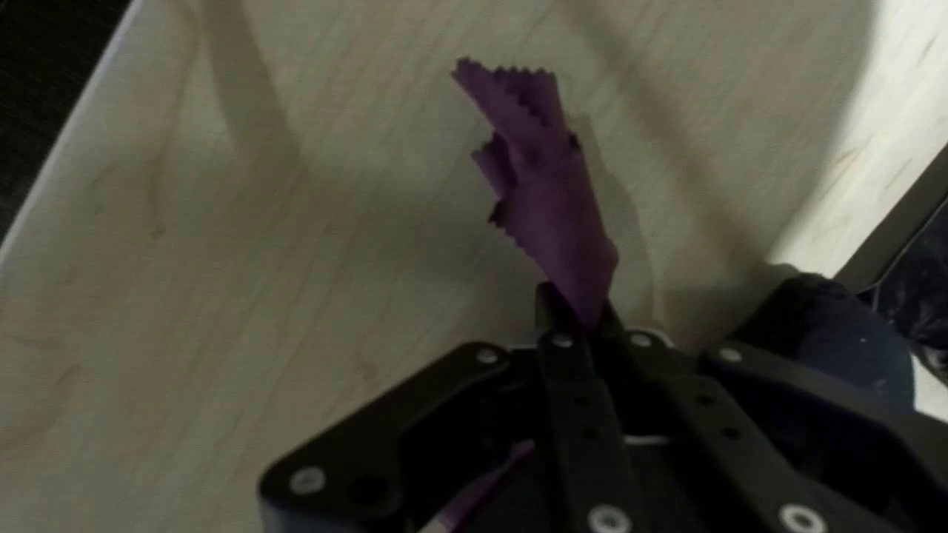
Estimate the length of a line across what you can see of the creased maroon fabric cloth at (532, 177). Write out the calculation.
Physical span ~ 7.1 cm
Edges: (495, 69), (584, 325)
Span in the image = sqrt((584 - 495)**2 + (325 - 69)**2) = 271 px
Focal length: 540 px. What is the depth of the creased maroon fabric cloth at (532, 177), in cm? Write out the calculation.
Depth = focal length * physical span / span in the image = 540 * 7.1 / 271 = 14.1 cm
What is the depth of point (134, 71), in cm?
12.8
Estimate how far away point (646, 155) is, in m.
0.175
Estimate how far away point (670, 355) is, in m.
0.124
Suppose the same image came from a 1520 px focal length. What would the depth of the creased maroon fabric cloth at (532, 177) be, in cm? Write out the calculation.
Depth = focal length * physical span / span in the image = 1520 * 7.1 / 271 = 39.8 cm
